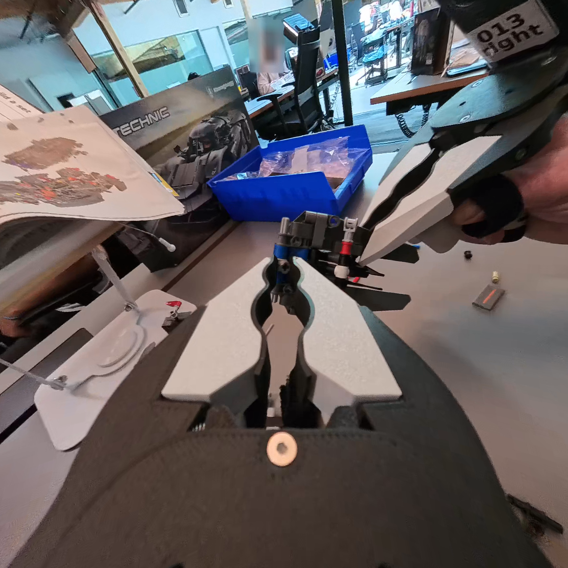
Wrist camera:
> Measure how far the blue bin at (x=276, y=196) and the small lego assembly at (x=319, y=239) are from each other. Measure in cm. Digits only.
33.1
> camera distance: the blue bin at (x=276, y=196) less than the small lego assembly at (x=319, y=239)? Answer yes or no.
No
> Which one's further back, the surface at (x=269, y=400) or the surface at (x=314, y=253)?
surface at (x=269, y=400)
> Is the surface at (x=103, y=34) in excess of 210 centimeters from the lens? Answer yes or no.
Yes
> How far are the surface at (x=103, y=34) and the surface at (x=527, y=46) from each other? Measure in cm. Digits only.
783.1
